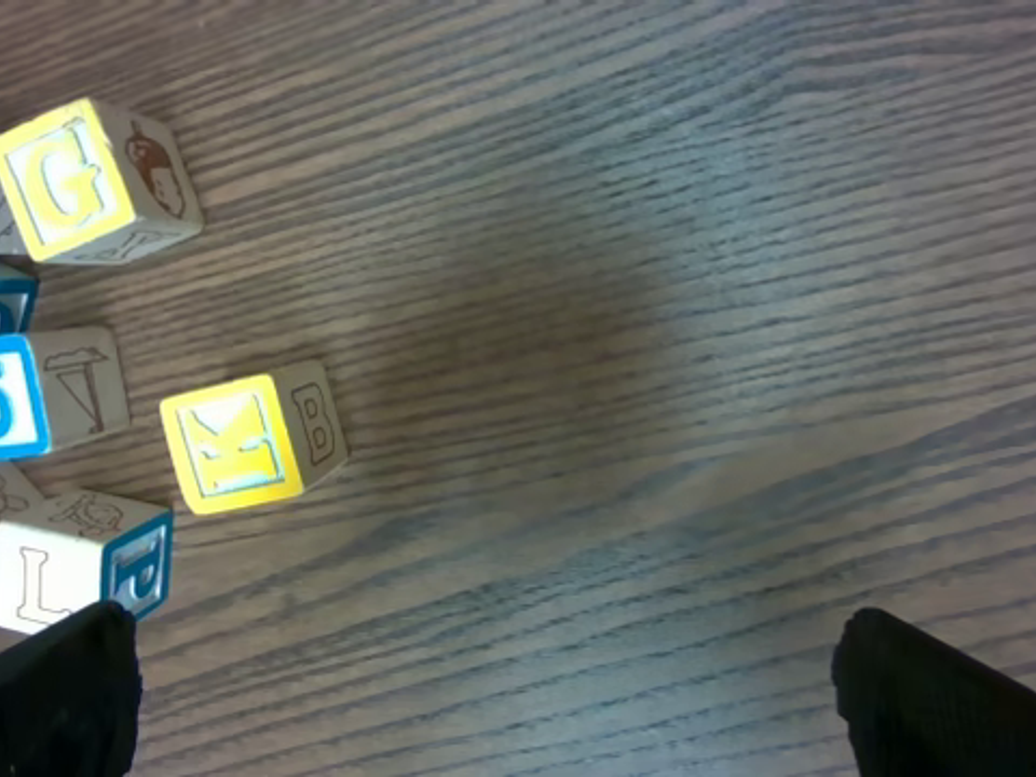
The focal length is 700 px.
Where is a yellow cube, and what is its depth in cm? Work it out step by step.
Location: (89, 162)
Edge pixels: (13, 217), (178, 151)
Size in pixels = sqrt((178 - 13)**2 + (217 - 151)**2) = 178 px
Actual size ~ 4.1 cm
Distance from the camera = focal length * actual size / size in pixels = 700 * 4.1 / 178 = 16.1 cm
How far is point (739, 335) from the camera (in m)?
0.172
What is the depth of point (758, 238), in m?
0.168
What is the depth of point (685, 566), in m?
0.182
